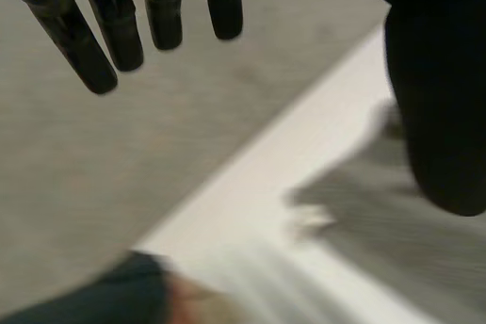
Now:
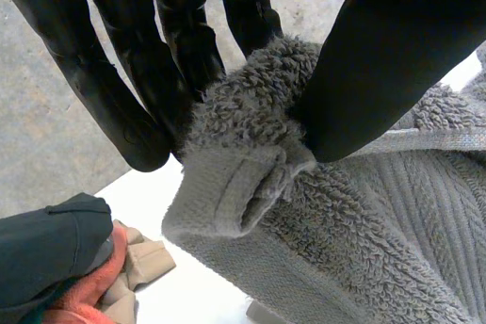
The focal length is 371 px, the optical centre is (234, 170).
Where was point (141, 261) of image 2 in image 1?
[209, 319]
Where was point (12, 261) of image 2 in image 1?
out of view
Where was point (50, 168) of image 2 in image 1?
[94, 222]
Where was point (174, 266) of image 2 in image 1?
[244, 320]
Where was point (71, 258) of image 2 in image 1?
out of view
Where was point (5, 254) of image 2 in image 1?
out of view
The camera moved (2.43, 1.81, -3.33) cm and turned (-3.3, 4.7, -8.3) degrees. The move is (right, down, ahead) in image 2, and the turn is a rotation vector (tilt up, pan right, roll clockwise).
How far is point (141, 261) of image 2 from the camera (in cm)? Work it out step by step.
Match in image 1: (209, 319)
Lens distortion: small
Corrected for the turn = (209, 319) rotated by (3.3, -4.7, 8.3) degrees = (160, 289)
Disparity in y = 289 - 261 = 28 px
Pixels from centre = 289 - 170 = 119 px
Depth = (focal length · move down - pixels from centre · move ahead) / disparity = (371 · 1.81 - 119 · (-3.33)) / 28 = (671.51 - (-396.27)) / 28 = 1067.78 / 28 = 38.1 cm
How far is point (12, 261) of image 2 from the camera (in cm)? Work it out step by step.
Match in image 1: out of view, so can't triangulate
Depth ≈ 24.5 cm
